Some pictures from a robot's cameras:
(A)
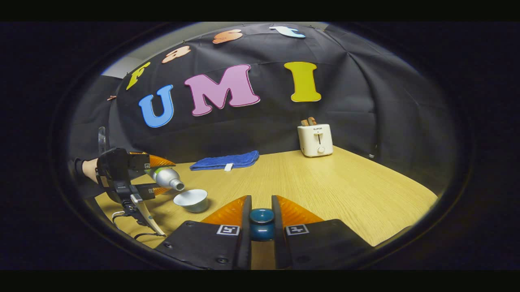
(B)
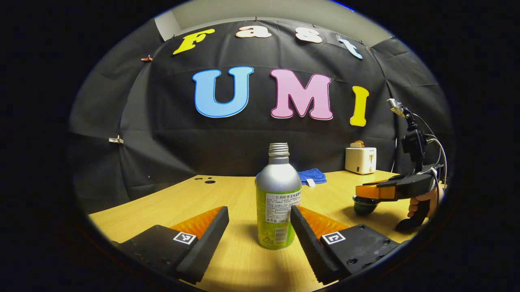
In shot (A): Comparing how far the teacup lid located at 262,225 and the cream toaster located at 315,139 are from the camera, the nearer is the teacup lid.
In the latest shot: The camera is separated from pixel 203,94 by 55.9 cm.
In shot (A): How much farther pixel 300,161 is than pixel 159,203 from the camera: 24.5 cm.
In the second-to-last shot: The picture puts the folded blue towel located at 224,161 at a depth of 64.8 cm.
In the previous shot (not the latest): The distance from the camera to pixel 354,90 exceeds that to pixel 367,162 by 14.8 cm.
